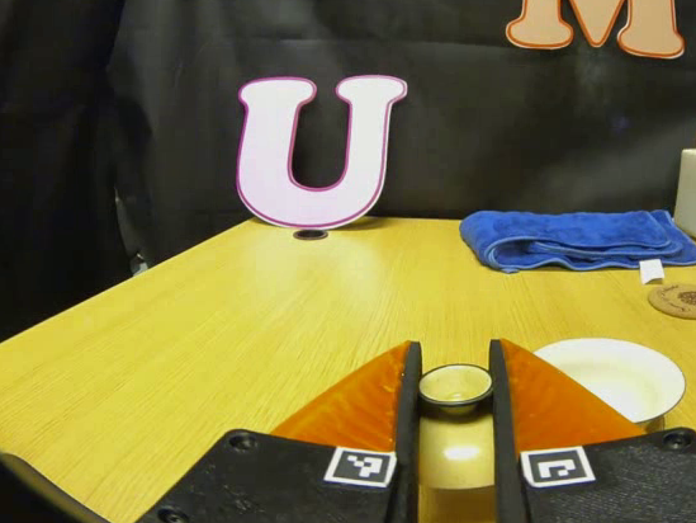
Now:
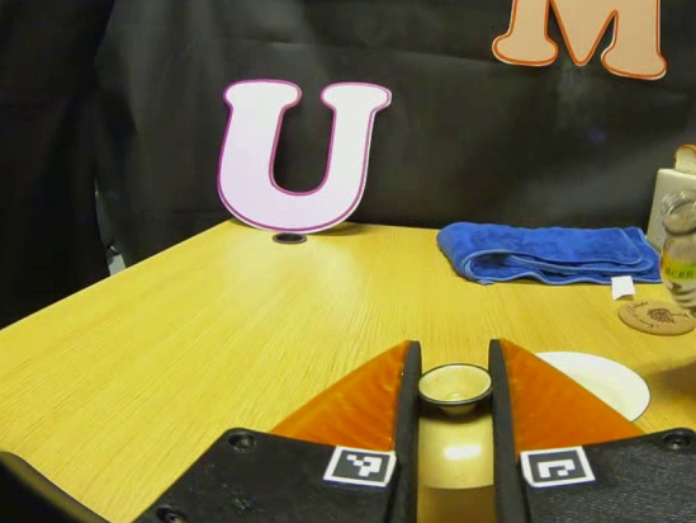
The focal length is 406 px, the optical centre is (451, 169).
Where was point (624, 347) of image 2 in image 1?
[655, 332]
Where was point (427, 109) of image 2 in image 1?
[444, 99]
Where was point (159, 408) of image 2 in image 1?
[171, 406]
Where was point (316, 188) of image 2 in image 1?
[335, 183]
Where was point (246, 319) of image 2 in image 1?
[265, 315]
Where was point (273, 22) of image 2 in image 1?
[283, 19]
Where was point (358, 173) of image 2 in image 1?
[377, 166]
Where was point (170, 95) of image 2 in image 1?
[184, 98]
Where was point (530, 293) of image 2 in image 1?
[556, 280]
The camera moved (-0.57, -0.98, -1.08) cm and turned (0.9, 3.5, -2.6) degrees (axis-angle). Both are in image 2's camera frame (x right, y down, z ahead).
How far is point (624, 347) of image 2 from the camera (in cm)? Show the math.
In image 1: (655, 332)
Lens distortion: too large to triangulate
Depth by eye: about 31.0 cm
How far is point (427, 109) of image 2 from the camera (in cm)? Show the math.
In image 1: (444, 99)
Lens distortion: too large to triangulate
Depth by eye: about 67.5 cm
